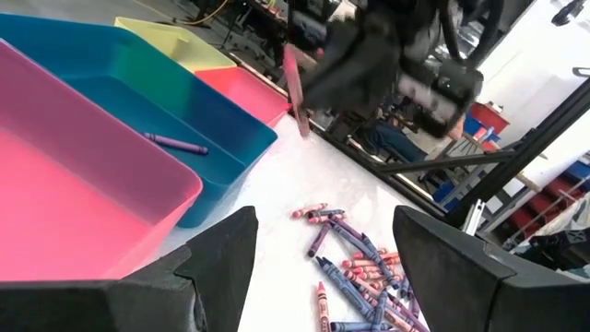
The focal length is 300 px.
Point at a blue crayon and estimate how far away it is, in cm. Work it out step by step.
Location: (341, 281)
Opposite edges: (318, 257), (372, 316)
Apparent size = √((372 - 318)² + (316 - 257)²) = 80 px
Actual size ≈ 8.8 cm
Depth = focal length · actual size / apparent size = 300 · 8.8 / 80 = 33.0 cm
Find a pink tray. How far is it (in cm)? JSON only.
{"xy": [99, 193], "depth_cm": 25.8}
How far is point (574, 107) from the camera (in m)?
0.628
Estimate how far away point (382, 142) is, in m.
2.691
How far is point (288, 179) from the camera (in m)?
0.497
